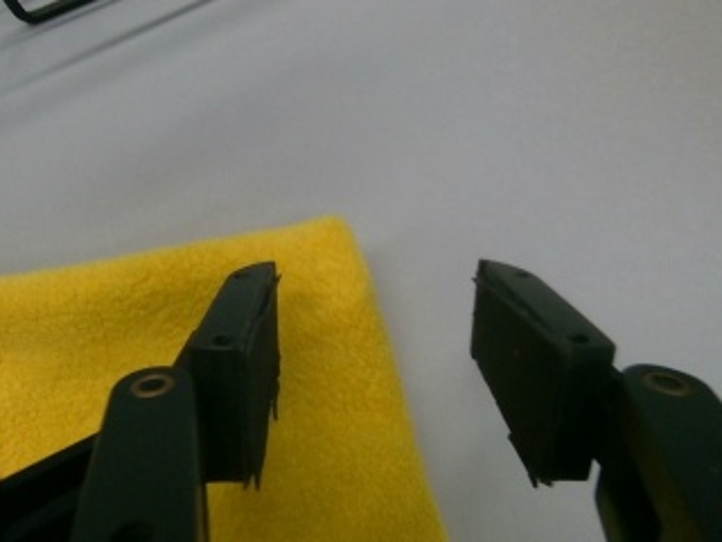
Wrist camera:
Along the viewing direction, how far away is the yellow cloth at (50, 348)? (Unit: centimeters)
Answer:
13.0
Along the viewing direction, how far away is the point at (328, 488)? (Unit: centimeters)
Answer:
12.3
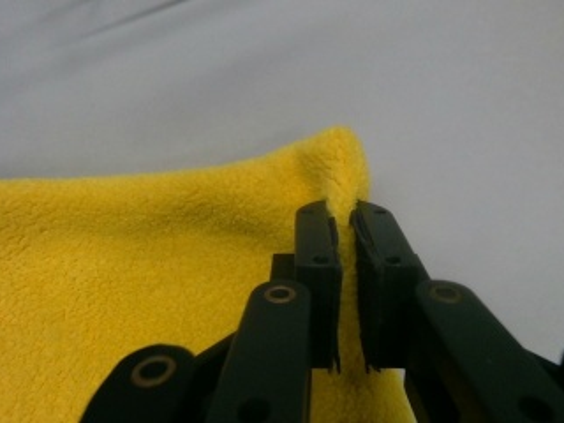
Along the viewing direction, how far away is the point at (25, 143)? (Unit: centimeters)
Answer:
15.9
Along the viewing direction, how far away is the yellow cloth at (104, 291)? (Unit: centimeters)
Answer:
12.7
